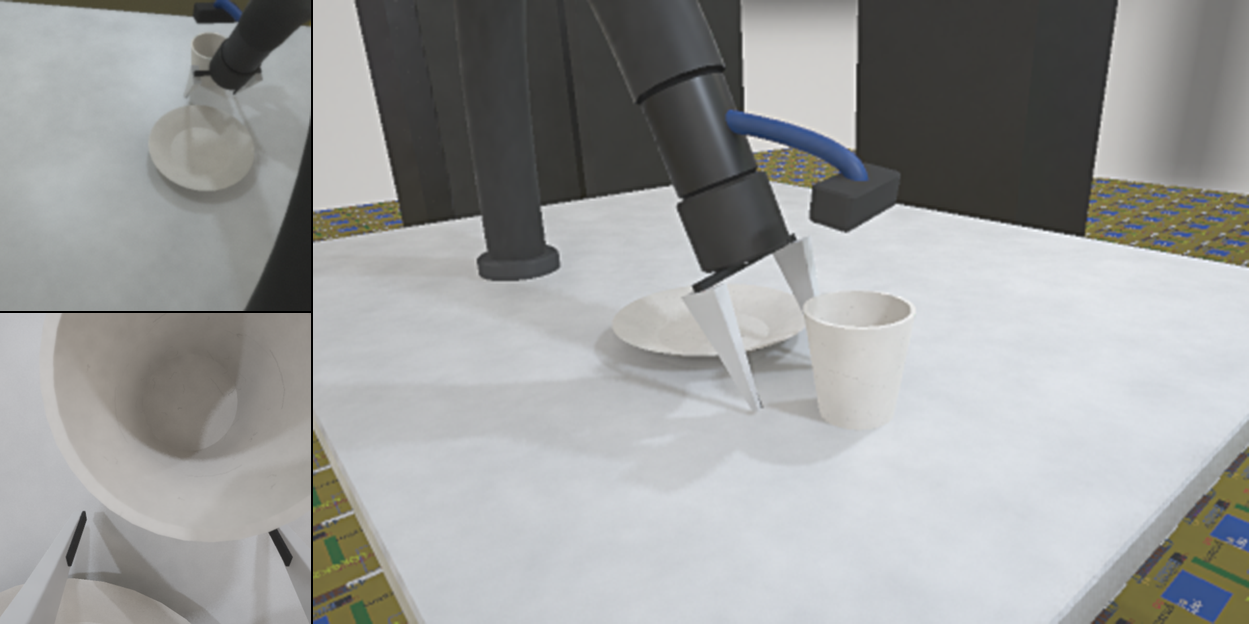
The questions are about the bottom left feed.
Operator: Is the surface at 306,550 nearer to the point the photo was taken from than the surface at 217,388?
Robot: yep
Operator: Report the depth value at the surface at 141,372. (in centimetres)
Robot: 11.0 cm.
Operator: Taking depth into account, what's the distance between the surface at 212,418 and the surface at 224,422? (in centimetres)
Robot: Roughly 0.6 cm in a straight line.
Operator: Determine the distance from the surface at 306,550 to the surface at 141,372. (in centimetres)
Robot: Somewhere around 9.8 cm.
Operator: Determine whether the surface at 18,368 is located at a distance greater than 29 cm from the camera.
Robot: nope
